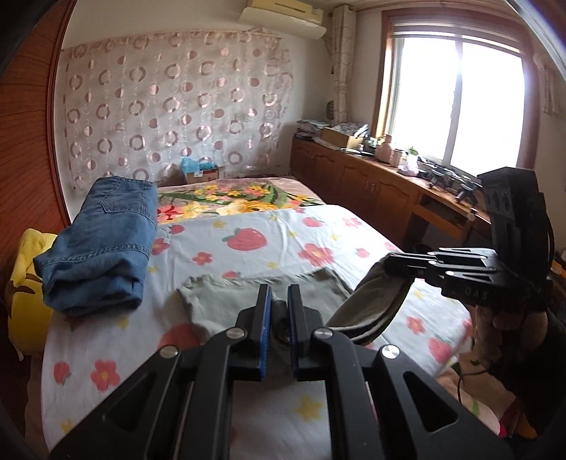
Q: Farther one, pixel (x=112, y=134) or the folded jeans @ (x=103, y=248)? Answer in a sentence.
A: Pixel (x=112, y=134) is further.
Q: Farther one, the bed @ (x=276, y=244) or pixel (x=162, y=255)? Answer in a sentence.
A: The bed @ (x=276, y=244) is further.
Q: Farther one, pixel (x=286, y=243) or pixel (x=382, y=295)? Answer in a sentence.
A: Pixel (x=286, y=243) is further.
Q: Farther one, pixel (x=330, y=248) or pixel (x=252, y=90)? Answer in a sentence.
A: Pixel (x=252, y=90) is further.
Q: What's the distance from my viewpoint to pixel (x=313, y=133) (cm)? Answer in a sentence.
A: I'd say 200.8 cm.
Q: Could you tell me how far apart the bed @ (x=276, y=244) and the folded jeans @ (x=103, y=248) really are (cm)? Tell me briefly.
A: Around 30.1 cm.
